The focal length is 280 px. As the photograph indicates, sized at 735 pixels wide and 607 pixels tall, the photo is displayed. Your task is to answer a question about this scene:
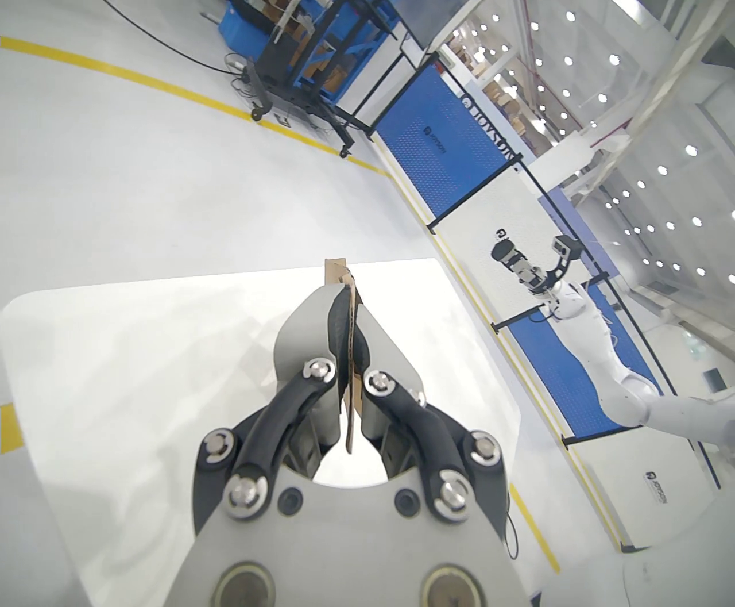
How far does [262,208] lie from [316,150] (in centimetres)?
117.7

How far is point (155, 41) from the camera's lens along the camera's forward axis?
1508mm

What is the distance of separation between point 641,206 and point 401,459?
23.912ft

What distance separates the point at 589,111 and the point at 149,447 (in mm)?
6789

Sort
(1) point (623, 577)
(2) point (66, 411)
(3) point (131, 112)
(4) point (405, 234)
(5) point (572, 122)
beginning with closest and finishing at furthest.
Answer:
(2) point (66, 411), (1) point (623, 577), (3) point (131, 112), (4) point (405, 234), (5) point (572, 122)

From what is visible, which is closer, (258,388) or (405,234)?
(258,388)

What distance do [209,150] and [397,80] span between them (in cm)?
290.8

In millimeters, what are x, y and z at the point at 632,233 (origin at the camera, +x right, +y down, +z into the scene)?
(5285, -1400, 4819)

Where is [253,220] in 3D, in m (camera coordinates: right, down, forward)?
(-0.485, -0.433, 1.348)

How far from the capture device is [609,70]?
3605 millimetres

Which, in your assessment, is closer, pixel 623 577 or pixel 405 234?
pixel 623 577

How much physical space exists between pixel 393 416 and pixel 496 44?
268.72 inches

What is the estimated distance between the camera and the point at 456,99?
305.2cm

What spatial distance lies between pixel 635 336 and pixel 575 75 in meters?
4.541

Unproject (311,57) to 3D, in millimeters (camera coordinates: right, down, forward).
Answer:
(-333, -2083, 2180)

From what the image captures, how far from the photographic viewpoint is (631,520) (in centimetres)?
262.6

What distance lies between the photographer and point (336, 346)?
0.350 ft

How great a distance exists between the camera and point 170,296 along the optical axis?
27.5 cm

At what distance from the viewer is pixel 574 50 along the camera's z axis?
3.845 meters

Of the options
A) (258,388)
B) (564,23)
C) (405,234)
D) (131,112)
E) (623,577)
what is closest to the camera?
(258,388)

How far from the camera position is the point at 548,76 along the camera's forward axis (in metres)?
4.418

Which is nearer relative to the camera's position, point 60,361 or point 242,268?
point 60,361

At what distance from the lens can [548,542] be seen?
5.730 feet
